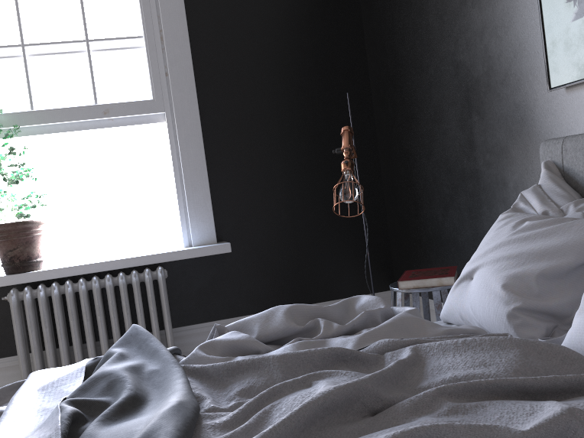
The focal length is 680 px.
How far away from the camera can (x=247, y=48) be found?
202 inches

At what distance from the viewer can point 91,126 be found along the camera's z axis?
482 cm

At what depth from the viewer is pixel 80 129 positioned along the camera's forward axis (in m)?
4.80

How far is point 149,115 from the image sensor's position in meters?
4.91

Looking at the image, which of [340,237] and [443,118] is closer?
[443,118]

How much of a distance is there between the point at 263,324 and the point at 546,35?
6.18ft

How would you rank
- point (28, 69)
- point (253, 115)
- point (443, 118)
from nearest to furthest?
point (443, 118)
point (28, 69)
point (253, 115)

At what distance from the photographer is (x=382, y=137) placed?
17.3 ft

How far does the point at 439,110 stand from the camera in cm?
431

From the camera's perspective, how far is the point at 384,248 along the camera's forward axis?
17.8 ft

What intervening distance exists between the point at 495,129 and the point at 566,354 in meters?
2.16

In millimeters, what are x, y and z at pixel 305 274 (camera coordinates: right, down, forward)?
(104, 433, 5262)

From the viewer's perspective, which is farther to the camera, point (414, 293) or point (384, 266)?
point (384, 266)

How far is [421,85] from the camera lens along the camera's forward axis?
4.50 meters

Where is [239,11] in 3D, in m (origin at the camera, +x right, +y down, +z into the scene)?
(-0.39, -1.56, 5.12)

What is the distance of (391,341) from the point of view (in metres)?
2.00

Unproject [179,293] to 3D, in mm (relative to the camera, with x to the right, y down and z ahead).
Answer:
(-836, 550, 5030)

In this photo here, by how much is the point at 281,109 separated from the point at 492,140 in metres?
1.93

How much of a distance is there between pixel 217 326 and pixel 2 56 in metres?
3.18

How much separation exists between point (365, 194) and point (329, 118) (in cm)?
67

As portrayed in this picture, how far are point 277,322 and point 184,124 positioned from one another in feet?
9.30

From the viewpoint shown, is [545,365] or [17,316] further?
[17,316]

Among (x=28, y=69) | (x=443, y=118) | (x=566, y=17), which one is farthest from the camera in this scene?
(x=28, y=69)
